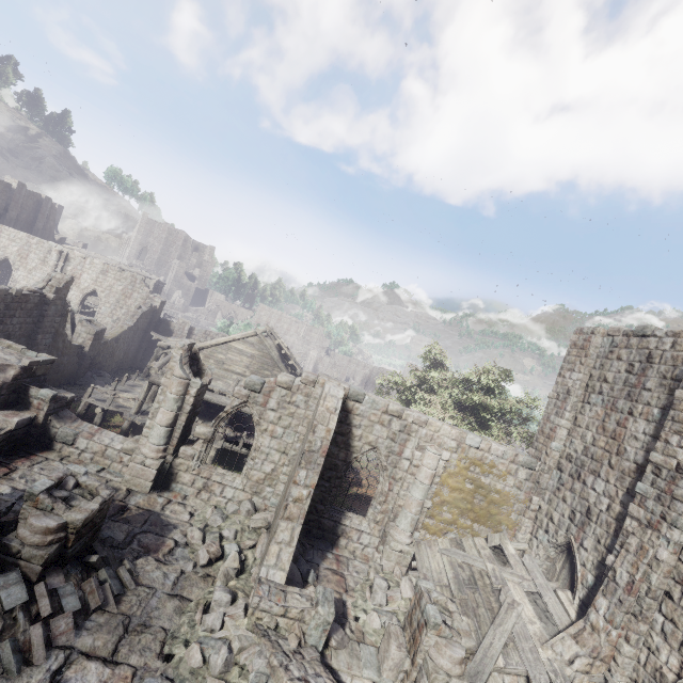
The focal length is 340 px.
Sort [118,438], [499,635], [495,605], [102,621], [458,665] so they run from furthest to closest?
[118,438] > [495,605] > [499,635] > [458,665] > [102,621]

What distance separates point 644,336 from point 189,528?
663 inches

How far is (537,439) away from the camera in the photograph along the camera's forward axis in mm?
14922

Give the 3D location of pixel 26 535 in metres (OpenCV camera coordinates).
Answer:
(-6.72, 4.13, 7.27)

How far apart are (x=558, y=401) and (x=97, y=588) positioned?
54.2 feet

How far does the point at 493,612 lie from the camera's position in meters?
10.9

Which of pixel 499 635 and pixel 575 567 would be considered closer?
pixel 499 635

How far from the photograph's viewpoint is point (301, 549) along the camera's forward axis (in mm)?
12367

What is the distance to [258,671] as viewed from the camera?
7.38m

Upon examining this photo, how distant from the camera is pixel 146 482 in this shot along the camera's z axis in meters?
12.2

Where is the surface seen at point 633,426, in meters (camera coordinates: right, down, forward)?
(9.70, 2.82, 11.34)

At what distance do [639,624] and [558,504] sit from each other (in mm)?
4330

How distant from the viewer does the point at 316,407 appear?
12.5 m

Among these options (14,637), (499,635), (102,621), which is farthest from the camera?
(499,635)

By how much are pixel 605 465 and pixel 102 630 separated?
15.1 m

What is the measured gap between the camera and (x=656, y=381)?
1115 centimetres

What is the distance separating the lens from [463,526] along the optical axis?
13938mm

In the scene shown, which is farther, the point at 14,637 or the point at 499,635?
the point at 499,635

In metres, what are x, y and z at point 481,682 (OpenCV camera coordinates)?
(3.66, 8.88, 8.90)

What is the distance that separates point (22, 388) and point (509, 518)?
759 inches

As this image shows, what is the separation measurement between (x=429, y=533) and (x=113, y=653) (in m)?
10.8

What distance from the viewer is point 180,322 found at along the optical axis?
3656cm

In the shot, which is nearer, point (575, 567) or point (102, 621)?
point (102, 621)
